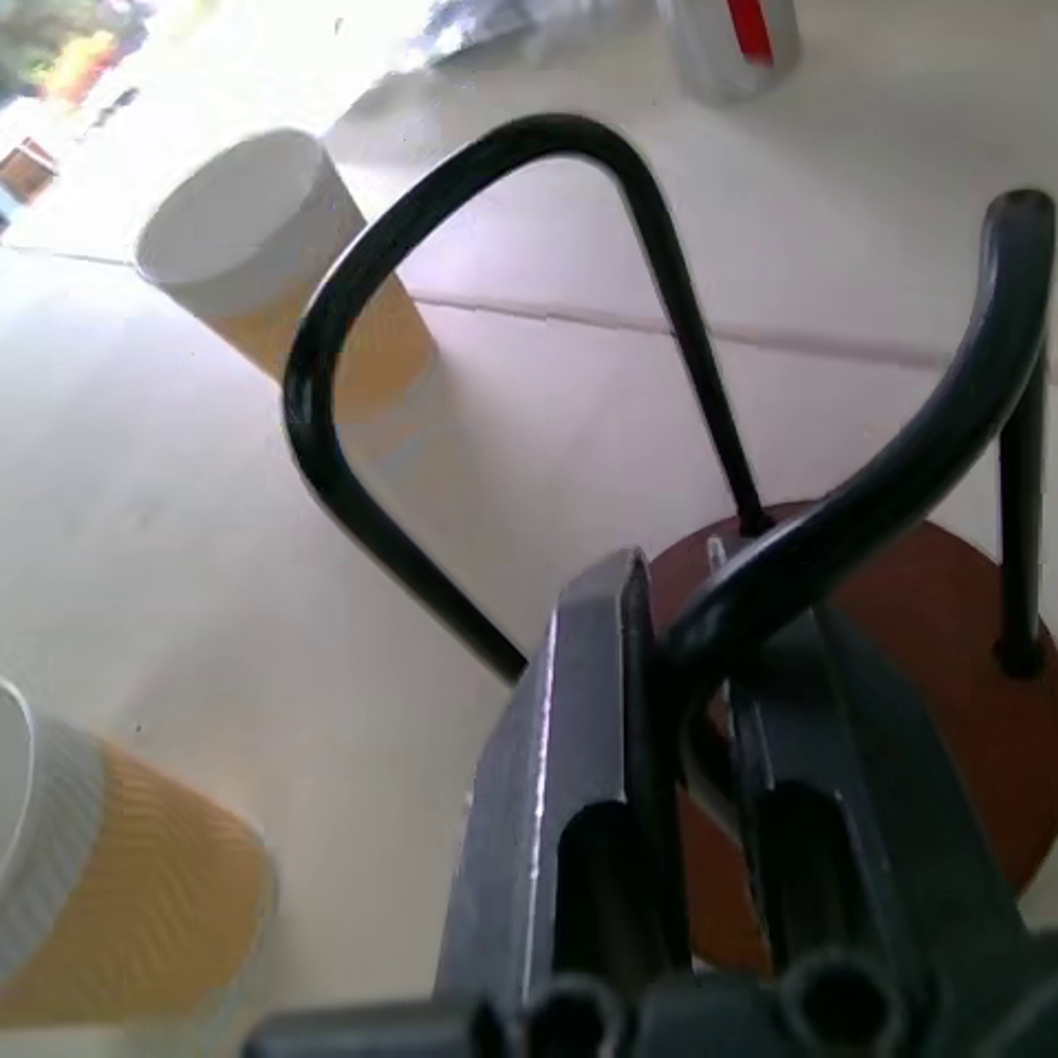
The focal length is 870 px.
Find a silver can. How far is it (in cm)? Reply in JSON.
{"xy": [737, 45], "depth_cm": 33.3}
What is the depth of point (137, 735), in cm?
26.4
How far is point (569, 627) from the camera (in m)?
0.082
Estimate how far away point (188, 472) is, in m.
0.328
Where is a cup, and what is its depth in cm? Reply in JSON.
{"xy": [84, 893], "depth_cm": 17.9}
